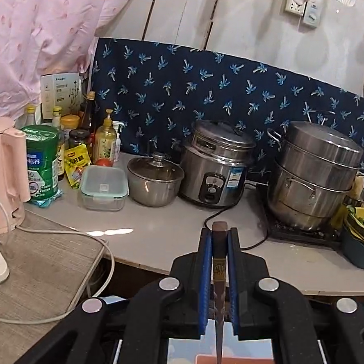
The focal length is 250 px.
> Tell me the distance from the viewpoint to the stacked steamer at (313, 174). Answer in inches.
28.3 inches
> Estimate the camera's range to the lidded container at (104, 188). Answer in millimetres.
672 millimetres
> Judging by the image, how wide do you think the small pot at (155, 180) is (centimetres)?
18.1 centimetres
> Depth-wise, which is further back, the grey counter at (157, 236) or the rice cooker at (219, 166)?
the rice cooker
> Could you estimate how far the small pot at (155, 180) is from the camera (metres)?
0.742 metres
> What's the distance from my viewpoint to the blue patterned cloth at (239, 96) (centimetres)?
98.6 centimetres
